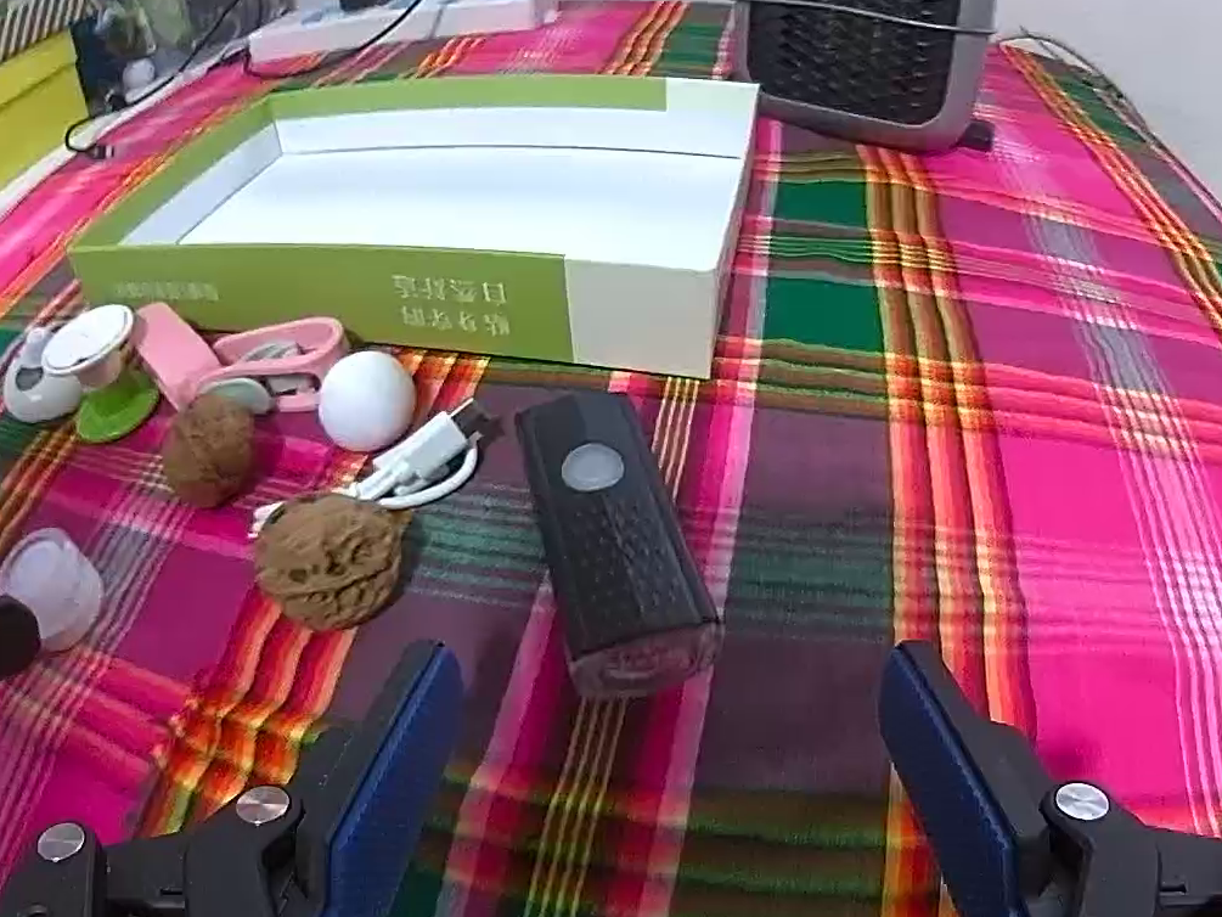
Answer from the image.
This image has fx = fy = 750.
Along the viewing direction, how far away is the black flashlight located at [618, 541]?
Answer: approximately 5.4 in
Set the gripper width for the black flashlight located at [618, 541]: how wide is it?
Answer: approximately 1.0 in
